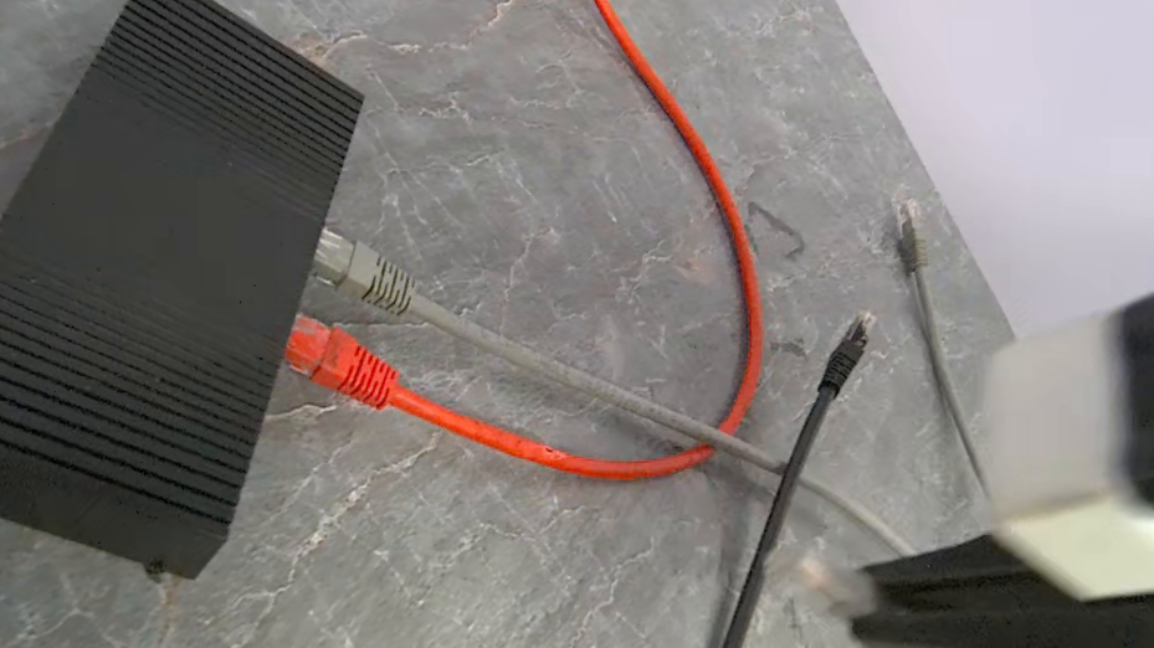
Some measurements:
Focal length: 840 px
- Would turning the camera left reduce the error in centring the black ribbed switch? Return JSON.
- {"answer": "yes"}
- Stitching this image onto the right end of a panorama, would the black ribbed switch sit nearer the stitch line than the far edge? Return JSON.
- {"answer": "yes"}
